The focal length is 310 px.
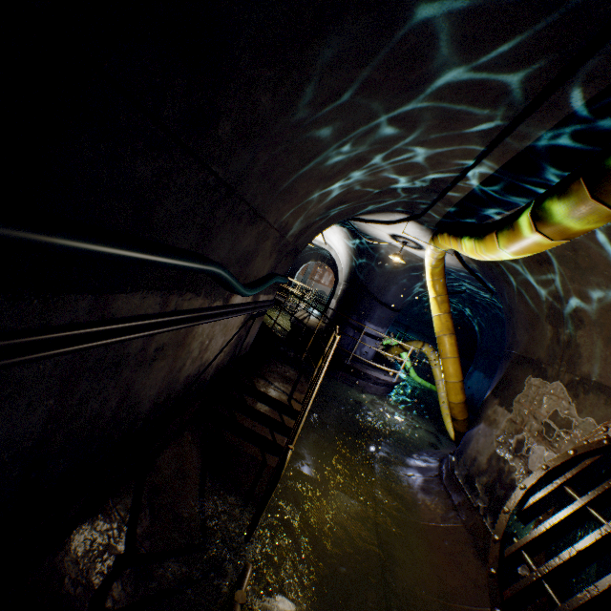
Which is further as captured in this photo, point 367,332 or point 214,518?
point 367,332

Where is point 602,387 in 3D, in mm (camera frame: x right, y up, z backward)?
(3544, -973, -3641)

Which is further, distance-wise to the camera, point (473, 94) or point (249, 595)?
point (249, 595)

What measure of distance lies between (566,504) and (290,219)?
4484mm

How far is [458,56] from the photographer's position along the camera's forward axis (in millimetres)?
2004

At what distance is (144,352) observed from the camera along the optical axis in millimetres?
2408

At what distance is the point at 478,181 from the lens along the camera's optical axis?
3.59 meters

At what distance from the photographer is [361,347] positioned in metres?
11.0

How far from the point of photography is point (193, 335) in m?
3.16

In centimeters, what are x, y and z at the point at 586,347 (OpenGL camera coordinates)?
(363, -55, -395)

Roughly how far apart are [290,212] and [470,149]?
204cm

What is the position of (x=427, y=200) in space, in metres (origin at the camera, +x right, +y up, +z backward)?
(2.01, 1.72, -5.04)

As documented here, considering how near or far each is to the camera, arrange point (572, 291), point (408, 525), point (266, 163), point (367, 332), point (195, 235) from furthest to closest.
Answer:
1. point (367, 332)
2. point (408, 525)
3. point (572, 291)
4. point (266, 163)
5. point (195, 235)

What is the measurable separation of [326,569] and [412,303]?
16471 millimetres

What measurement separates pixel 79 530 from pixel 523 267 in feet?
20.4

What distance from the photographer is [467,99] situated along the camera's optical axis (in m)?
2.46

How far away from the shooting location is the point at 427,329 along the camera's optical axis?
18781 mm

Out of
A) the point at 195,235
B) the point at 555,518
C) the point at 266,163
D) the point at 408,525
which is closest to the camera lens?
the point at 195,235

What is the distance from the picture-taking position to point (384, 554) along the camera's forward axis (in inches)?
153

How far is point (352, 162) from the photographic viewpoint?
131 inches

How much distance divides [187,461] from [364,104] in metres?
4.01

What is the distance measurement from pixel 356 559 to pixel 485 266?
18.5 feet

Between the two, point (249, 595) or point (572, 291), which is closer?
point (249, 595)
